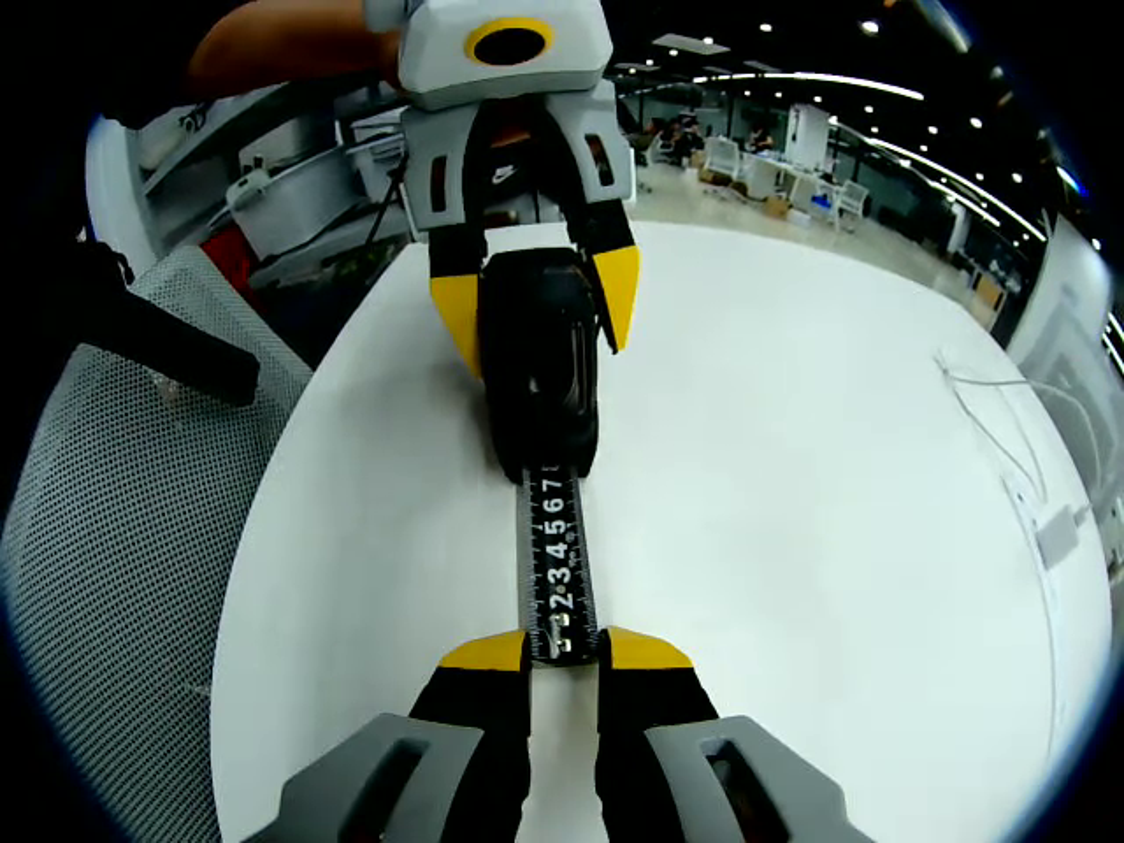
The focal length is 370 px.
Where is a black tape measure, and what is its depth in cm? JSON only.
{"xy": [559, 622], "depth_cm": 11.5}
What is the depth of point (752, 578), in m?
0.129
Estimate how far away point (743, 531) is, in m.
0.142
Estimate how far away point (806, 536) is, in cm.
13.8
